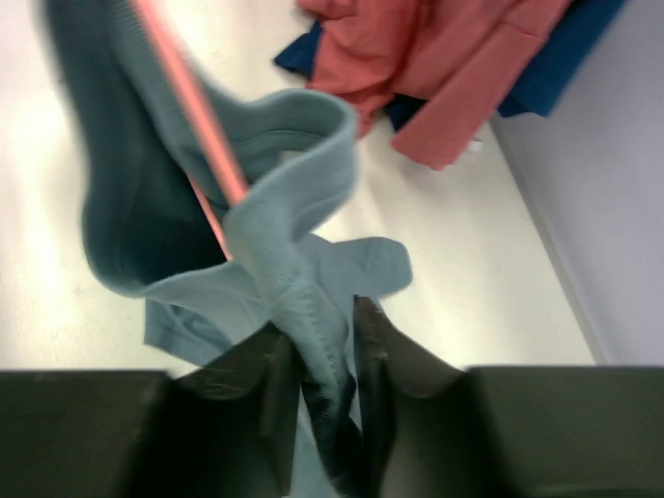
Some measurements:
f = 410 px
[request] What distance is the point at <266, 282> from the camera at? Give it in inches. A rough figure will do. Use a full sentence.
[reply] The point at <266, 282> sits 4 inches from the camera.
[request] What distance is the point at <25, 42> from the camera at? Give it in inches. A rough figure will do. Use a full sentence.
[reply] The point at <25, 42> sits 19 inches from the camera.
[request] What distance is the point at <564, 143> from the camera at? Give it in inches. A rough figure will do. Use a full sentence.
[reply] The point at <564, 143> sits 22 inches from the camera.
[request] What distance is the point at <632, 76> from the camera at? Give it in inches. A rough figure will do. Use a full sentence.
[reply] The point at <632, 76> sits 18 inches from the camera.
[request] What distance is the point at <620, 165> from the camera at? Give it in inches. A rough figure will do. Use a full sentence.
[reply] The point at <620, 165> sits 19 inches from the camera.
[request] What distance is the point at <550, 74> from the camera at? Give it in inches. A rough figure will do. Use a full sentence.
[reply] The point at <550, 74> sits 14 inches from the camera.
